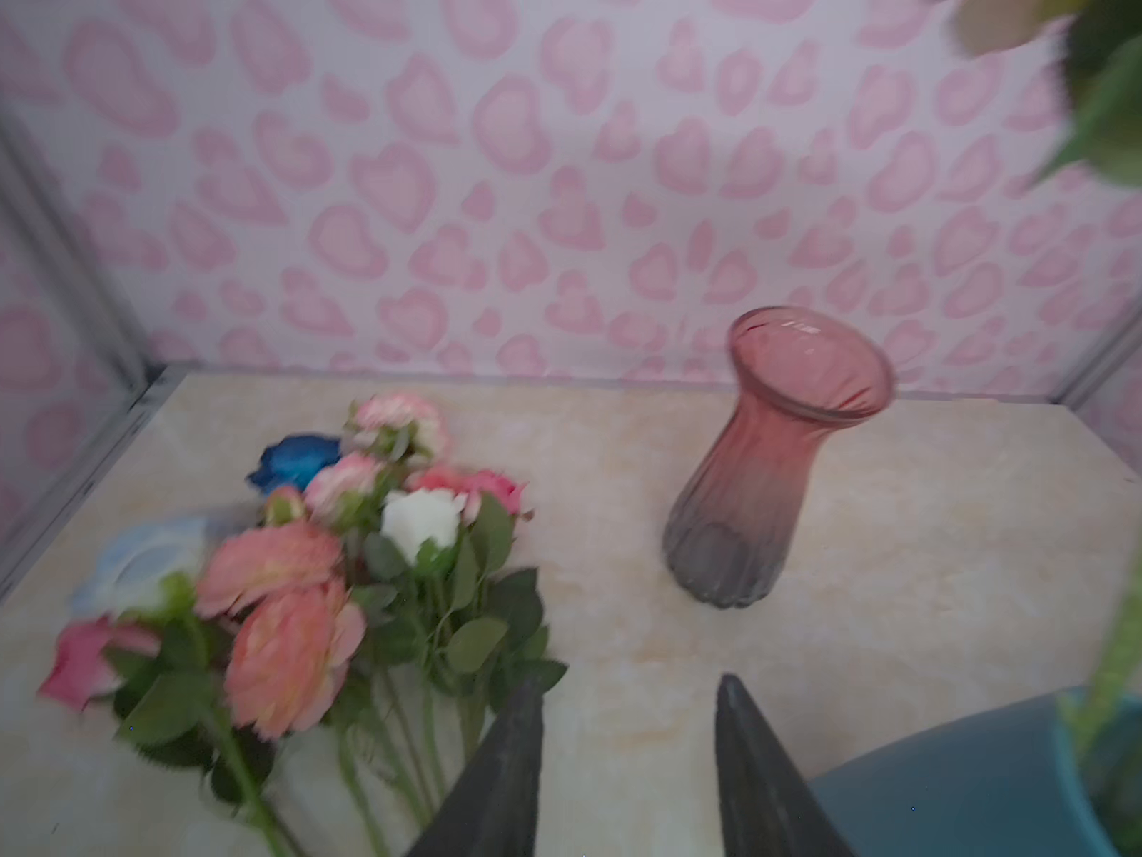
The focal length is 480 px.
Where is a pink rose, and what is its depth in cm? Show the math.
Pixel: (298, 638)
Endpoints: (241, 628), (342, 681)
Apparent size = sqrt((342 - 241)^2 + (681 - 628)^2) = 114 px
Actual size: about 6.3 cm
Distance = focal length * actual size / apparent size = 480 * 6.3 / 114 = 26.5 cm
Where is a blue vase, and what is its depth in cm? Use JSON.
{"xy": [974, 790], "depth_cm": 16.0}
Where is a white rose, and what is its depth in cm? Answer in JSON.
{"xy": [422, 515], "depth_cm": 33.5}
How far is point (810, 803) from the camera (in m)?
0.063
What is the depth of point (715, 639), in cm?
38.5
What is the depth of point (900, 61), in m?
0.427
